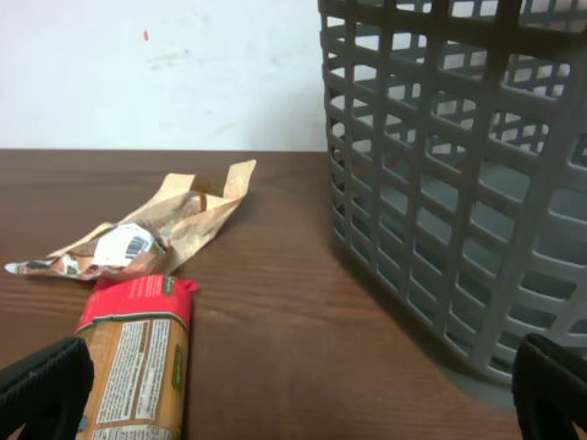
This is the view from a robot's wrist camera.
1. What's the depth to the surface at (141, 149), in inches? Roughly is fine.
24 inches
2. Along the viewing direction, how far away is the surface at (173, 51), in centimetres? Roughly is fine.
55 centimetres
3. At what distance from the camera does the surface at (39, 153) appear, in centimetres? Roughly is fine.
61 centimetres
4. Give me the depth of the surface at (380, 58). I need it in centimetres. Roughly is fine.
21 centimetres
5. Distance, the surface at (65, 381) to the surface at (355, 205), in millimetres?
255 millimetres
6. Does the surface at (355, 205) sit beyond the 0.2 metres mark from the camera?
yes
